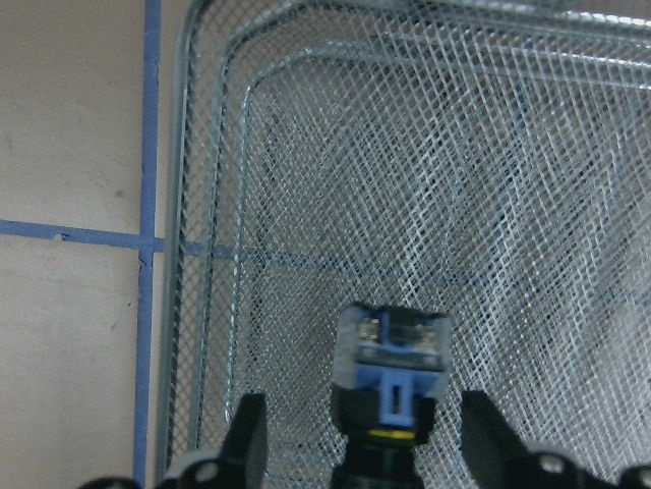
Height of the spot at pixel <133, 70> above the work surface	0.0 centimetres
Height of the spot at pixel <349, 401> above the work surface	14.6 centimetres
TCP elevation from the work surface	17.4 centimetres
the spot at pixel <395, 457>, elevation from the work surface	15.4 centimetres
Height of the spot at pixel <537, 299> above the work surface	3.3 centimetres
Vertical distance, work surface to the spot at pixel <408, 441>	15.3 centimetres
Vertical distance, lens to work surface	31.9 centimetres
